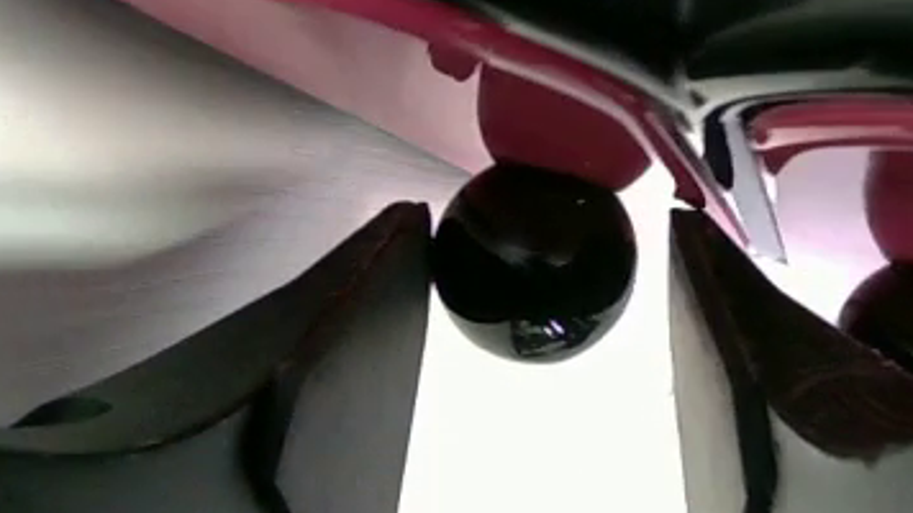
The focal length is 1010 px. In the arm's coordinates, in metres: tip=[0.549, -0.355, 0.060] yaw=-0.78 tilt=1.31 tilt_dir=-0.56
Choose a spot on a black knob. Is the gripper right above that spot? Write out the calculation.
Black knob: at (537, 244)
Where the gripper would land: (547, 228)
Gap right in the image ~ -0.009 m
Gap up in the image ~ 0.006 m
Image right, in the arm's axes = (cos(yaw), sin(yaw)) = (cos(-0.78), sin(-0.78)) = (0.711, -0.703)
Image up, in the arm's axes = (-sin(yaw), cos(yaw)) = (0.703, 0.711)
Move = gap right * image right + gap up * image up = -0.009 * (0.711, -0.703) + 0.006 * (0.703, 0.711) = (-0.002, 0.011) m
New position = tip + move = (0.549, -0.355) + (-0.002, 0.011) = (0.547, -0.344) m
Length of the move = sqrt((-0.002)**2 + 0.011**2) = 0.011 m
Lined up (within 0.02 m)? 0.011 < 0.02, so yes
